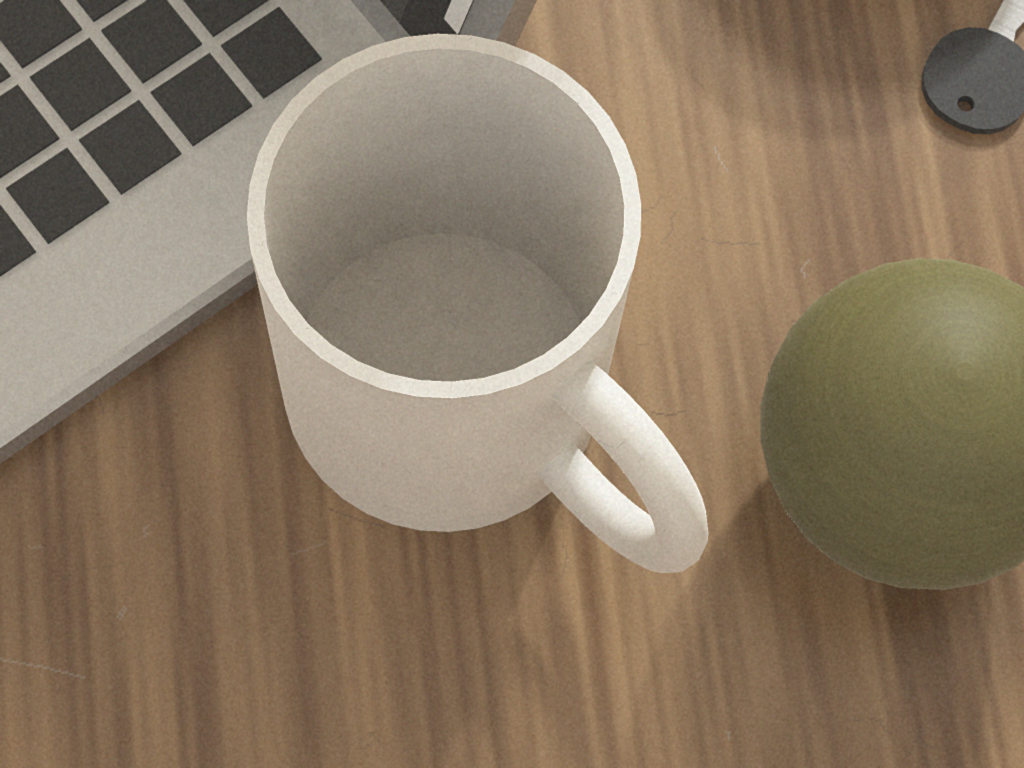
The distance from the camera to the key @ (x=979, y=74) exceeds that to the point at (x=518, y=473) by 65 mm.
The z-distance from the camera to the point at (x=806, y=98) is 492 mm.
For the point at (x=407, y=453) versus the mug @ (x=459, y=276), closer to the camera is the point at (x=407, y=453).
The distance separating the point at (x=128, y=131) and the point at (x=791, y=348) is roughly 154 mm.
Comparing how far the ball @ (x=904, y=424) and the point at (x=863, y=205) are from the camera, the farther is the point at (x=863, y=205).
